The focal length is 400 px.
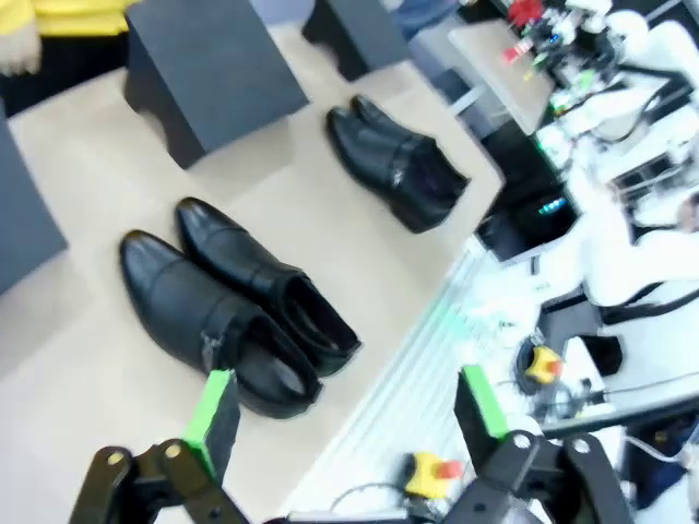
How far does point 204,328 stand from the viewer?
1.175 feet

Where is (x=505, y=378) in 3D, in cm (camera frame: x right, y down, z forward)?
(40.0, 28.1, 93.1)

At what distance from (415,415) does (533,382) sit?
435mm

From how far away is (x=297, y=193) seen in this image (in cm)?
57.7

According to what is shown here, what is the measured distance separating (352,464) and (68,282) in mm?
523

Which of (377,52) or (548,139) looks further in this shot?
(548,139)

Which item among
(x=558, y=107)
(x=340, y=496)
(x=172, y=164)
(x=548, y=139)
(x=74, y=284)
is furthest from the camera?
(x=558, y=107)

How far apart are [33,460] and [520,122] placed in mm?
1902

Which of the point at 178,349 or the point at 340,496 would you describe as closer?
the point at 178,349

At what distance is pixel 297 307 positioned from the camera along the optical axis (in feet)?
1.379

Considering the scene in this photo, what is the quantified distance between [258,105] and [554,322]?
270.8 cm

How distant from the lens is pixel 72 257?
1.195 ft

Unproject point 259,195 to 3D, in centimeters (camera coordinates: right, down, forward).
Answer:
(-12.4, -10.1, 53.7)

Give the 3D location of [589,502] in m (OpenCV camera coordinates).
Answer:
(0.060, 0.058, 0.073)

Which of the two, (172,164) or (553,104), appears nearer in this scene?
(172,164)

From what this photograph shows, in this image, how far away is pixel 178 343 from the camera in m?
0.371

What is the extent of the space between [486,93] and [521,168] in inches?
18.28

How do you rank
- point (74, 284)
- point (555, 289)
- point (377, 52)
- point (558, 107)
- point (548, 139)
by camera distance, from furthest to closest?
1. point (558, 107)
2. point (548, 139)
3. point (555, 289)
4. point (377, 52)
5. point (74, 284)

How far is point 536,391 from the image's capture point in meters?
0.966

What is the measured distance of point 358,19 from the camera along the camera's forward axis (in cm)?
70.1

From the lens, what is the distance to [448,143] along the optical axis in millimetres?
882

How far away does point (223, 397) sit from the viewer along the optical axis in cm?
12.1

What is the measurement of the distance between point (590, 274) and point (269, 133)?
0.668 meters
